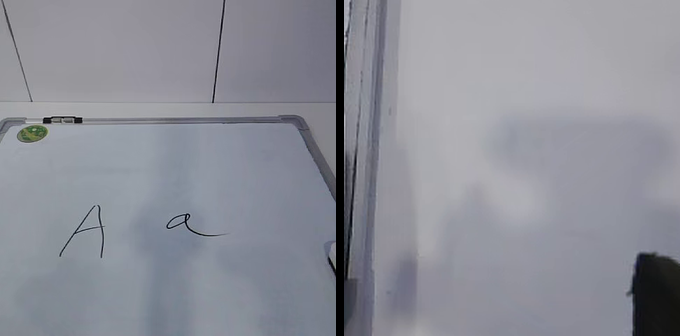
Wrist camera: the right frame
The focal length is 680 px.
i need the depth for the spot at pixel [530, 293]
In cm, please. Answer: 33.6cm
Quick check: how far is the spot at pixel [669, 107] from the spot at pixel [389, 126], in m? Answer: 0.166m
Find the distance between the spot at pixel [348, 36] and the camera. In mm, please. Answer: 412mm
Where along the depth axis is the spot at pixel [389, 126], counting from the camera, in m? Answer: 0.384m
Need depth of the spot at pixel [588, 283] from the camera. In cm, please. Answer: 34.3cm
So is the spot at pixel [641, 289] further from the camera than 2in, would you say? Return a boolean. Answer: true
